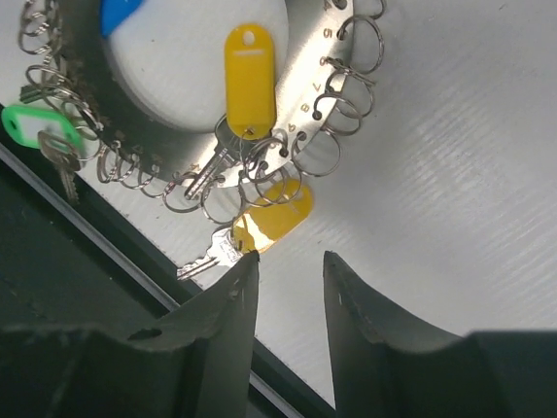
Operator: is the yellow tag at (250, 52) more than 1 centimeter across
Robot: Yes.
Operator: In terms of the image's left and right, which way does the yellow tag at (250, 52) go to reach the green tag at (23, 121)?
Robot: Left.
Operator: Hey, in this wrist-cam shot, is the green tag at (23, 121) down or up from the yellow tag at (250, 52)?
Robot: Down.
